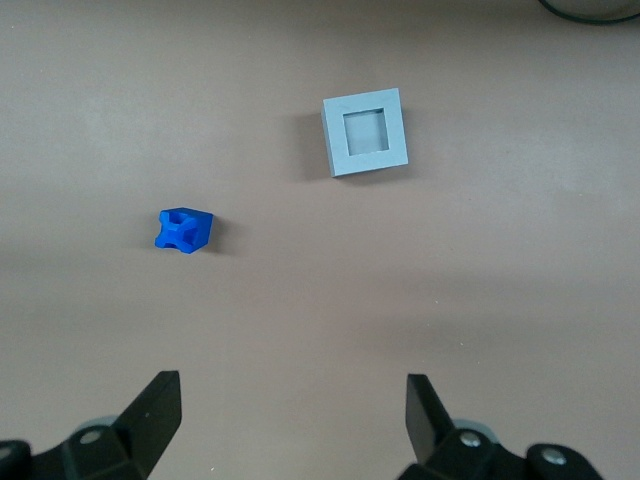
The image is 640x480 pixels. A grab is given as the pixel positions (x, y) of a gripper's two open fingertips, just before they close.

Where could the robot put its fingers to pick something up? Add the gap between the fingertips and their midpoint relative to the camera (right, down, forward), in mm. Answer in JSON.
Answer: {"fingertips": [[174, 254], [187, 203]], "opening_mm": 67, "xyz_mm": [-178, -14, 478]}

